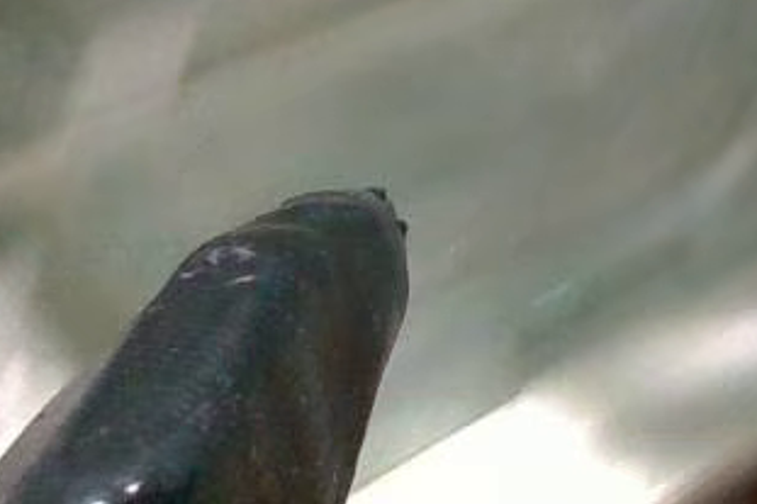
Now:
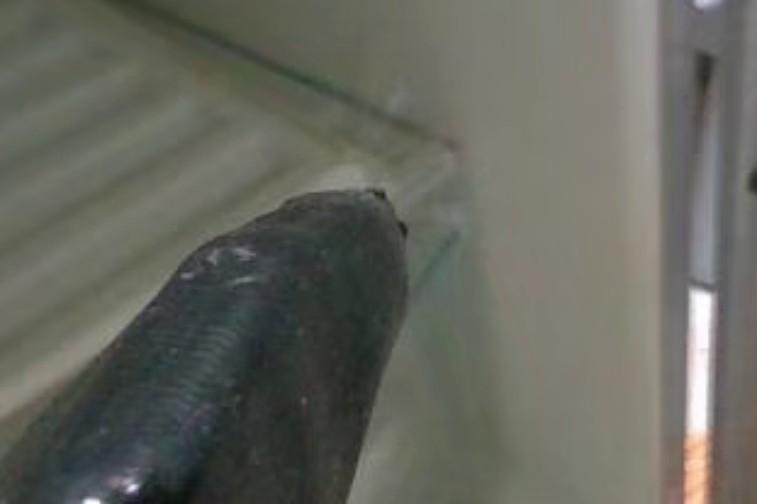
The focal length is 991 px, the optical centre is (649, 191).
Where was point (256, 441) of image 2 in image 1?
on the gripper
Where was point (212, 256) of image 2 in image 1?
on the gripper
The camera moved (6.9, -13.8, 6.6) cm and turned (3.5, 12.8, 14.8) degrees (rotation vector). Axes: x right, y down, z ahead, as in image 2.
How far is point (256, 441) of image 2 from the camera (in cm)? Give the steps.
Match in image 1: it moves with the camera, so can't triangulate
Depth: about 6.7 cm
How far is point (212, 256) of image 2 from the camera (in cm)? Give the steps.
Match in image 1: it moves with the camera, so can't triangulate
Depth: about 7.5 cm
